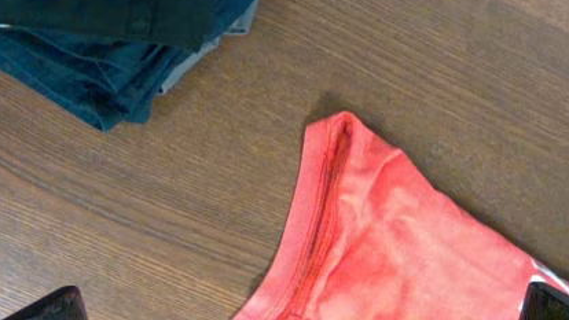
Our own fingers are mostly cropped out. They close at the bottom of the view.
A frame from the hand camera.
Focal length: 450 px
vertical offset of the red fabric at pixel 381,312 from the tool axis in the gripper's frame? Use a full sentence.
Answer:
The end-effector-frame vertical offset from the gripper line to the red fabric at pixel 381,312 comes out to 6.2 inches down.
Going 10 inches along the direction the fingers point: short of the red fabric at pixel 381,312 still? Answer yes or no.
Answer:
no
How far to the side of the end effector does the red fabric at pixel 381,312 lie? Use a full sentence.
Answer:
The side-to-side move that centers the gripper on the red fabric at pixel 381,312 is 2.0 inches to the right.
